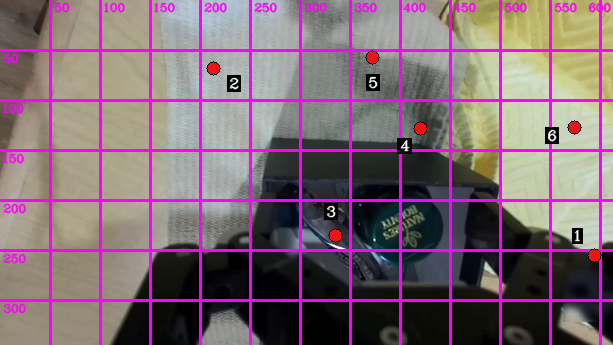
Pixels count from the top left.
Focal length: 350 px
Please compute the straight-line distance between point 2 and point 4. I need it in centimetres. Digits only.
16.3

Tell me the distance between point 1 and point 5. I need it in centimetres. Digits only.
18.0

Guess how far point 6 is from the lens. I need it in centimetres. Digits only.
28.8

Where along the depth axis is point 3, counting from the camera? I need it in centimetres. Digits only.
25.7

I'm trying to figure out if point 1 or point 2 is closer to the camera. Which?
point 1

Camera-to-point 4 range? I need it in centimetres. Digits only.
27.6

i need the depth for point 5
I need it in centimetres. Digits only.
25.1

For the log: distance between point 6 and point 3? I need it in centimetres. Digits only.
21.7

